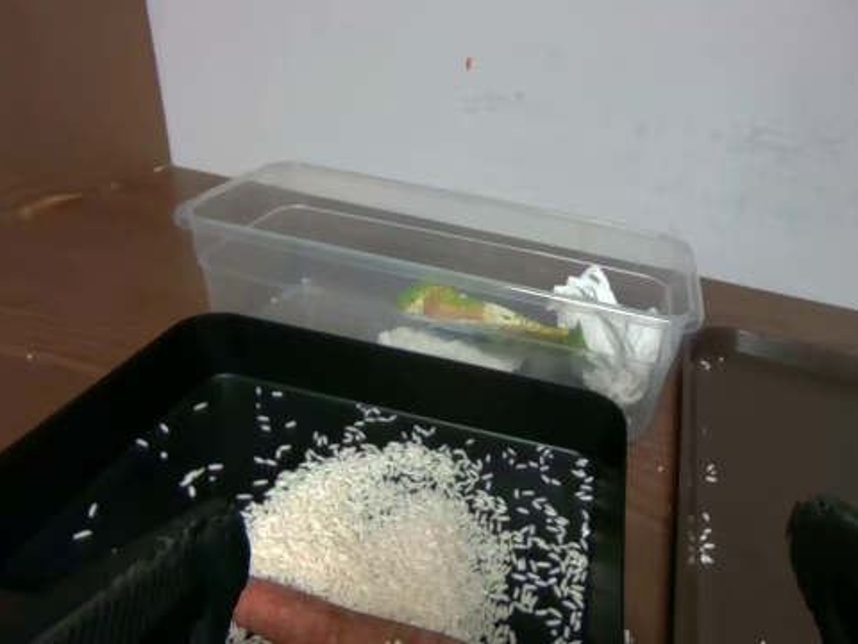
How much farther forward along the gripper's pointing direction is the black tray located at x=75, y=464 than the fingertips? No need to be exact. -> About 148 mm.
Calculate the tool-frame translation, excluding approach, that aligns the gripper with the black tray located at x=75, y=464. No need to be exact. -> 212 mm left and 111 mm down.
